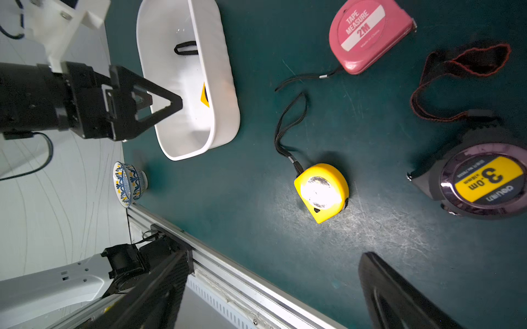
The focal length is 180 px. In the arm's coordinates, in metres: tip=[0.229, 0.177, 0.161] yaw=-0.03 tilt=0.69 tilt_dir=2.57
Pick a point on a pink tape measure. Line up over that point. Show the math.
Pink tape measure: at (367, 37)
Going straight down, the gripper lands at: (341, 198)
Offset right in the picture ≈ 0.015 m
Offset up in the picture ≈ 0.149 m
Picture right, in the arm's axes = (cos(yaw), sin(yaw)) = (cos(-0.03), sin(-0.03)) = (1.000, -0.030)
Picture up, in the arm's axes = (-sin(yaw), cos(yaw)) = (0.030, 1.000)
Move = offset right * picture right + offset up * picture up = 0.015 * (1.000, -0.030) + 0.149 * (0.030, 1.000) = (0.019, 0.149) m
Goal = tip + move = (0.229, 0.177) + (0.019, 0.149) = (0.248, 0.326) m
Length of the move = sqrt(0.019^2 + 0.149^2) = 0.150 m
Lined up to begin with (within 0.02 m)? 0.150 >= 0.02, so no
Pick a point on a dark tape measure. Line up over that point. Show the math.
Dark tape measure: at (482, 179)
Going straight down, the gripper lands at: (341, 198)
Offset right in the picture ≈ 0.097 m
Offset up in the picture ≈ 0.035 m
Picture right, in the arm's axes = (cos(yaw), sin(yaw)) = (cos(-0.03), sin(-0.03)) = (1.000, -0.030)
Picture up, in the arm's axes = (-sin(yaw), cos(yaw)) = (0.030, 1.000)
Move = offset right * picture right + offset up * picture up = 0.097 * (1.000, -0.030) + 0.035 * (0.030, 1.000) = (0.098, 0.032) m
Goal = tip + move = (0.229, 0.177) + (0.098, 0.032) = (0.327, 0.209) m
Length of the move = sqrt(0.098^2 + 0.032^2) = 0.103 m
Lined up to begin with (within 0.02 m)? 0.103 >= 0.02, so no
